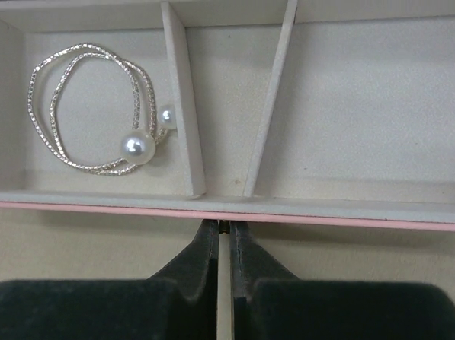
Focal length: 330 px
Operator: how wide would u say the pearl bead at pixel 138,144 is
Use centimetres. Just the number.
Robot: 1.4
